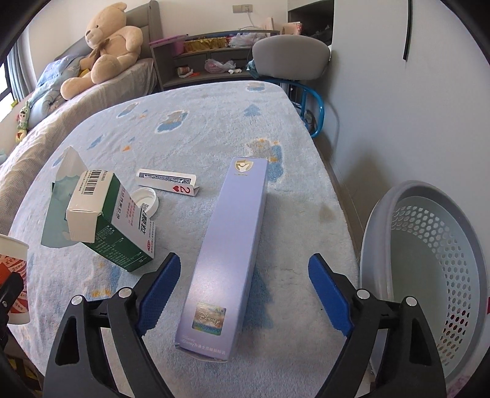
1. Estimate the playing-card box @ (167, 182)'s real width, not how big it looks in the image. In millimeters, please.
~22mm
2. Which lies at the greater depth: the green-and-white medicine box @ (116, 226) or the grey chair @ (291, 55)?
The grey chair
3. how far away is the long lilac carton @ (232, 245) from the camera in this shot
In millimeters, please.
~111mm
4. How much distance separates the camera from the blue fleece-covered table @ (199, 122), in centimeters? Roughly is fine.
~29cm
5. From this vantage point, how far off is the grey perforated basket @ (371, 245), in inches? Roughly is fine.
~5in
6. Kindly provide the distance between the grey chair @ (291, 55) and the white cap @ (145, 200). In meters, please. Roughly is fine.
~0.81m
